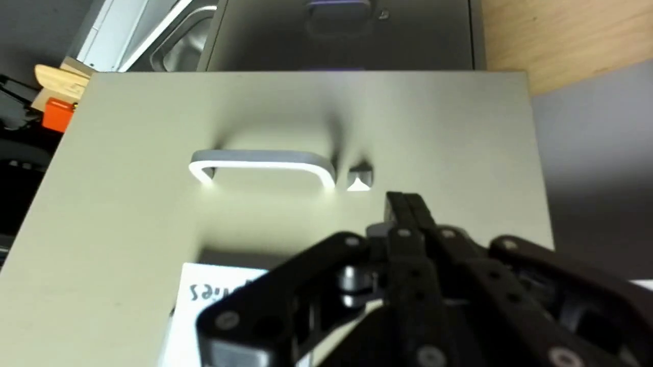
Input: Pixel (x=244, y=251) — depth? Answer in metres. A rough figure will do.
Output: 0.27 m
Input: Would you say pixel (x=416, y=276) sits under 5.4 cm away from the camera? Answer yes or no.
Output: No
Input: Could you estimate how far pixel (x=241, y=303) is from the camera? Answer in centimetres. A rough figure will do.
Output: 9 cm
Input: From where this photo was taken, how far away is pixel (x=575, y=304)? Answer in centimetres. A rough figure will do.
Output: 10 cm
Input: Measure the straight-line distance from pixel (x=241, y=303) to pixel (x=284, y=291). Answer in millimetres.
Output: 11 mm
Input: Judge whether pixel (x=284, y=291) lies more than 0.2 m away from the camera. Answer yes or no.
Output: No
